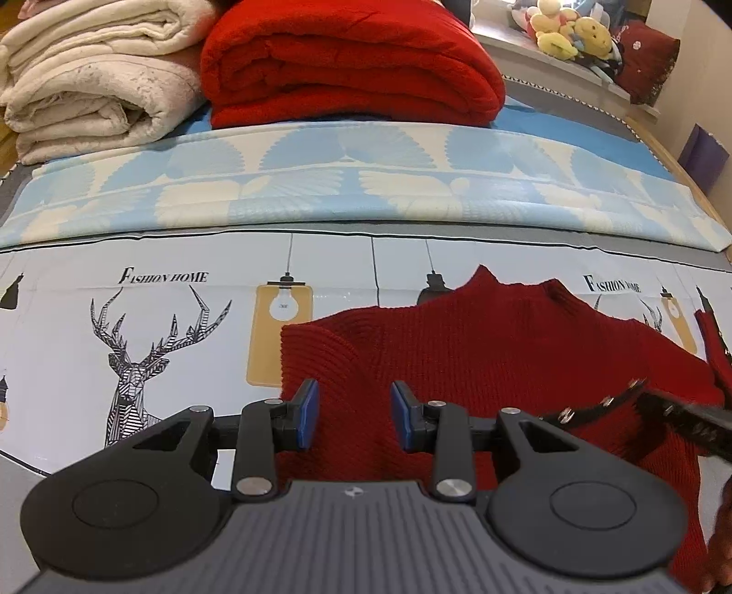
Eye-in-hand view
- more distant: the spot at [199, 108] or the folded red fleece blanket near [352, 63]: the spot at [199, 108]
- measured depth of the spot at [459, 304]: 13.2 inches
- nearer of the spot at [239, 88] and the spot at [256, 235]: the spot at [256, 235]
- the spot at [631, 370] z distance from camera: 12.0 inches
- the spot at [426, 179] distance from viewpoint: 18.6 inches
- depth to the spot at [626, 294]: 15.3 inches
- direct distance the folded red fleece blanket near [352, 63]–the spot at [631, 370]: 23.6 inches
